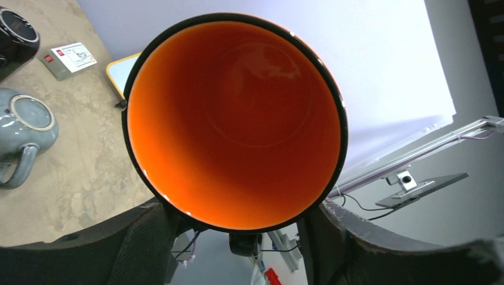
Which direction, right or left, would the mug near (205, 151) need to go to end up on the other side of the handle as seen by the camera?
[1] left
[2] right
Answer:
[1] left
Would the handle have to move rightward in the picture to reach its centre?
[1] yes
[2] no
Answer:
[1] yes
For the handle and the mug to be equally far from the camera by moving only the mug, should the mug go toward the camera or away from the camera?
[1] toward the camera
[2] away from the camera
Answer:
[2] away from the camera
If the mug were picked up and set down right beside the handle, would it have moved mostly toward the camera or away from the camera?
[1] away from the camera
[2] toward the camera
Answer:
[1] away from the camera
